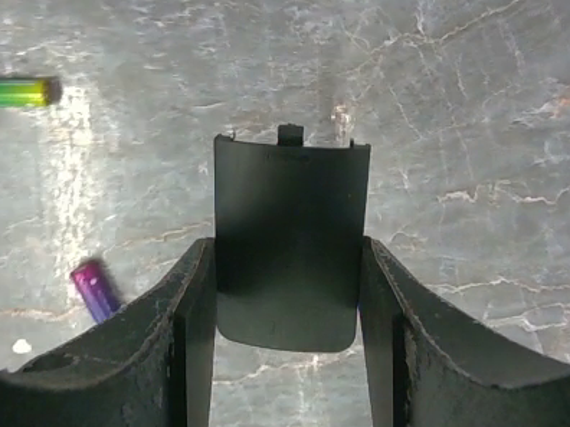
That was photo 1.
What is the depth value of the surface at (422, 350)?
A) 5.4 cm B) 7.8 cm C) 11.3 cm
B) 7.8 cm
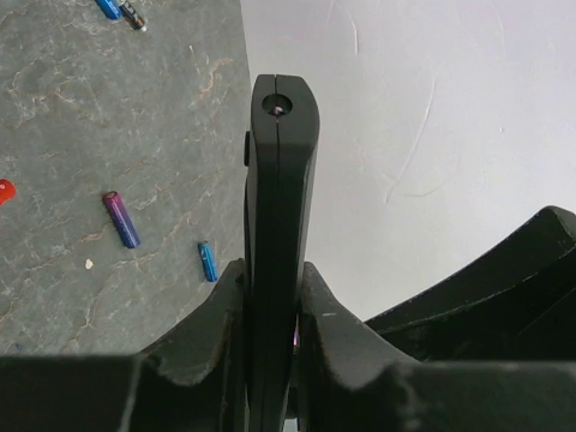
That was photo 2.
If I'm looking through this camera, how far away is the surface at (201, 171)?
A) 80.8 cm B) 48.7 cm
B) 48.7 cm
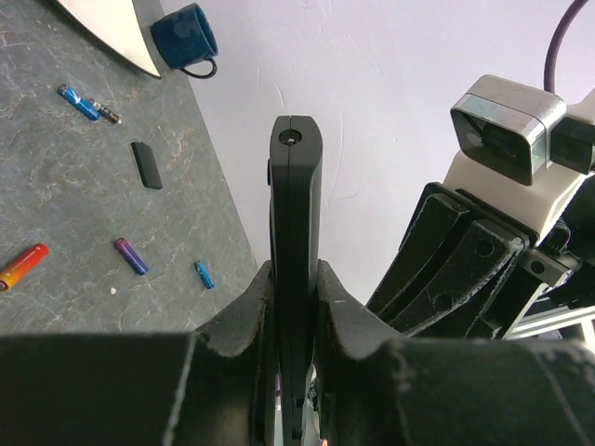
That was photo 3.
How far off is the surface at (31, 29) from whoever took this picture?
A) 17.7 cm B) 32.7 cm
B) 32.7 cm
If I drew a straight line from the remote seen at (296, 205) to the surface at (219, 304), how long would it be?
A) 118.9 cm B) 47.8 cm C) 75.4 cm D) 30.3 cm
B) 47.8 cm
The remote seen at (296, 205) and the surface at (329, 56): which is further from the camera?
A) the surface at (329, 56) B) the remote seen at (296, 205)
A) the surface at (329, 56)
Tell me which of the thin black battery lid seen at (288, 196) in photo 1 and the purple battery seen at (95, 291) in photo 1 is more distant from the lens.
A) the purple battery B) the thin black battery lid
A) the purple battery
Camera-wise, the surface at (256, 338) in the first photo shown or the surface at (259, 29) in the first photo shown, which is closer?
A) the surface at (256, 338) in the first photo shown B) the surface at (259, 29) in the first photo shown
A) the surface at (256, 338) in the first photo shown
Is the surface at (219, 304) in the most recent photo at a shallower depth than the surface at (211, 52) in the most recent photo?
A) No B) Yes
B) Yes
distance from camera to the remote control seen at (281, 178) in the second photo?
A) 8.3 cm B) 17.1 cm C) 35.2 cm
A) 8.3 cm
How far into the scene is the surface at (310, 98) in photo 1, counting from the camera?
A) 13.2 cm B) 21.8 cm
B) 21.8 cm
